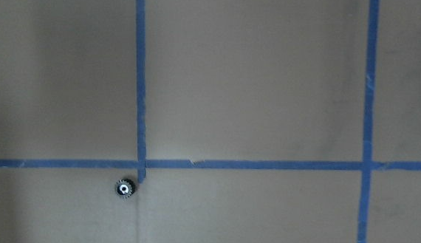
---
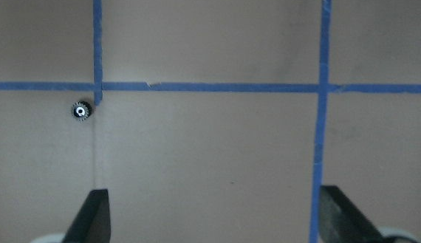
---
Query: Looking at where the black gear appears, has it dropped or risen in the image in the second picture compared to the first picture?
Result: Risen.
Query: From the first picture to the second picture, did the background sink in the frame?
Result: No.
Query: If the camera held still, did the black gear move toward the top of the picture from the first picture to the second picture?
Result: Yes.
